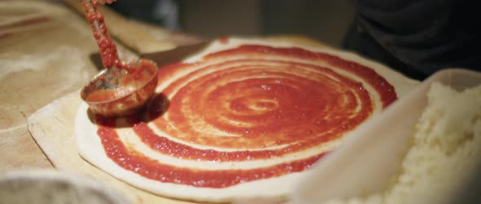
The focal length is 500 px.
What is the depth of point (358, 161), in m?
0.38
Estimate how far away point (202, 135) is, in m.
0.53
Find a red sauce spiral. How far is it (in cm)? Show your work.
Location: (249, 113)
Edges: (104, 145), (388, 84)
Apparent size = √((388 − 104)² + (145 − 84)²) = 290 px
Actual size ≈ 33.0 cm
Depth = focal length × actual size / apparent size = 500 × 33.0 / 290 = 56.9 cm
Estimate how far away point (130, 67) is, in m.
0.58
